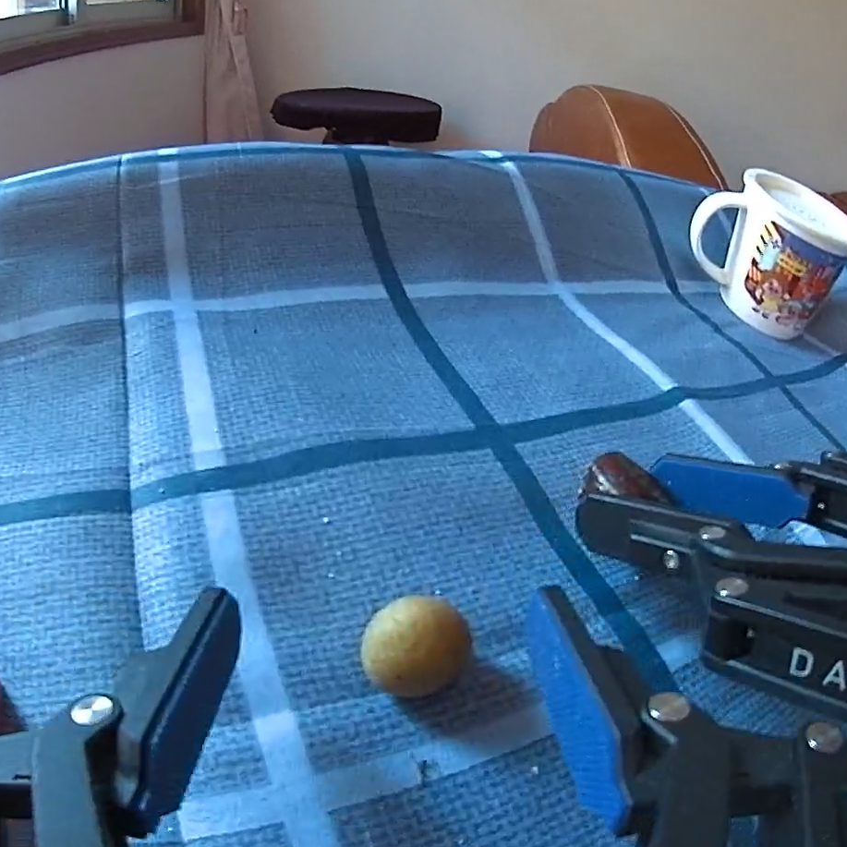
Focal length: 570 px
Determine whether the small yellow fruit at (417, 646) is wider than 49 millimeters. Write 1 for yes and 0 for no.
=> 0
What's nearer the camera in this picture, the small yellow fruit at (417, 646) or the dark fruit at (616, 479)? Tell me briefly.
=> The small yellow fruit, I think.
Compare the blue checked tablecloth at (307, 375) with the stool: which one is closer to the camera? Tell me briefly.
=> the blue checked tablecloth
